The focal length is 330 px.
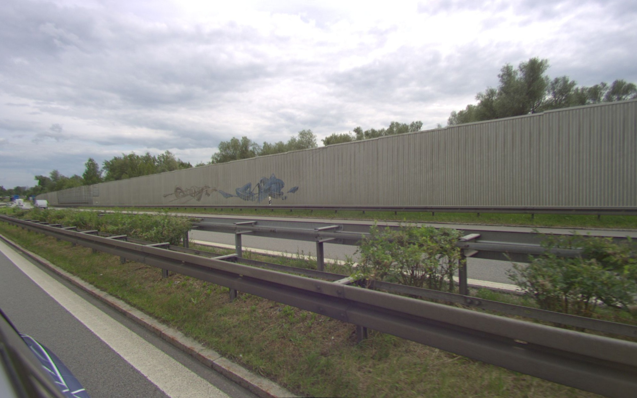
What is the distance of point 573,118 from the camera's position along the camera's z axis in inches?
522

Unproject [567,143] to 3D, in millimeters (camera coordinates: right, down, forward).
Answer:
(10304, -2154, 13435)

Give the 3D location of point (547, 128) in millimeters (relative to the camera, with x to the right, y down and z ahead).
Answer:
(9768, -2812, 13844)

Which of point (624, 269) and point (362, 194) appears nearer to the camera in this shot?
point (624, 269)

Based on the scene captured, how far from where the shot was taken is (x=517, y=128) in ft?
47.8

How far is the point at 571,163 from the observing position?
43.9 ft

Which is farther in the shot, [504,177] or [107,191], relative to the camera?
[107,191]

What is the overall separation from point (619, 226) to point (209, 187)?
30385 millimetres

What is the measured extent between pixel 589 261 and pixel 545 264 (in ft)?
0.91

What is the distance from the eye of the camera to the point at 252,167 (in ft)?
91.8

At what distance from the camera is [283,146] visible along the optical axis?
60.2 m

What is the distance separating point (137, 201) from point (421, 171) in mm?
43718

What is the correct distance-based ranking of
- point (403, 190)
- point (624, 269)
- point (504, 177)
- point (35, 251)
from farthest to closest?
point (403, 190)
point (504, 177)
point (35, 251)
point (624, 269)

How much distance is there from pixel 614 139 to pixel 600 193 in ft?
6.61

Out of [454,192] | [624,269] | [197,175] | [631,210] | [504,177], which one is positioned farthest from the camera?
[197,175]

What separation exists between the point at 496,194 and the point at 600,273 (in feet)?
47.3

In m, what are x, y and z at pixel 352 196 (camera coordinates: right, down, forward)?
(2.42, -0.11, 20.77)

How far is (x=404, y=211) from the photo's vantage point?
16.3 m

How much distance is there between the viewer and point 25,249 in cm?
1014

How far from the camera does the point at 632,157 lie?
40.0ft

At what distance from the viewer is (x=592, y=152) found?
12.9 metres

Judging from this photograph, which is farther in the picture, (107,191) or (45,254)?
(107,191)

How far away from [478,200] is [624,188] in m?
5.09
